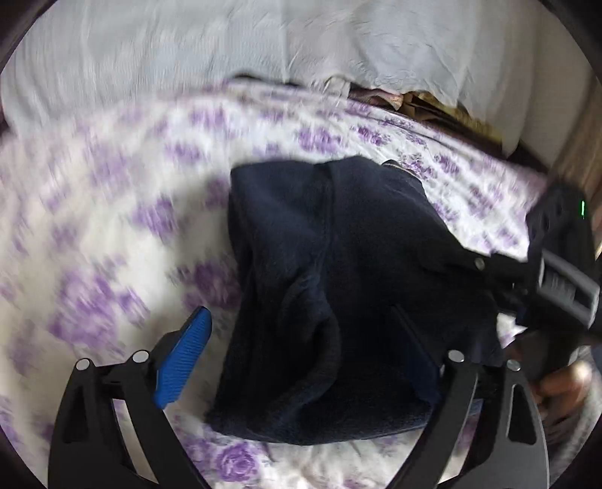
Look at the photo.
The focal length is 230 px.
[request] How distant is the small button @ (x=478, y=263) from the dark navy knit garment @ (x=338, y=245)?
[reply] 8.1 centimetres.
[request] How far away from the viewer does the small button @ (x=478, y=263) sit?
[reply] 9.2 centimetres.
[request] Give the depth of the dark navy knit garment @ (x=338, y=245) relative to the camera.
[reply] 13.2 centimetres.
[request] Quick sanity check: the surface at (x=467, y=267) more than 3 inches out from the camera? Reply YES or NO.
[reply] YES.
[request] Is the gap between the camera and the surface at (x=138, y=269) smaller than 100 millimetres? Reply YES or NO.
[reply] NO.
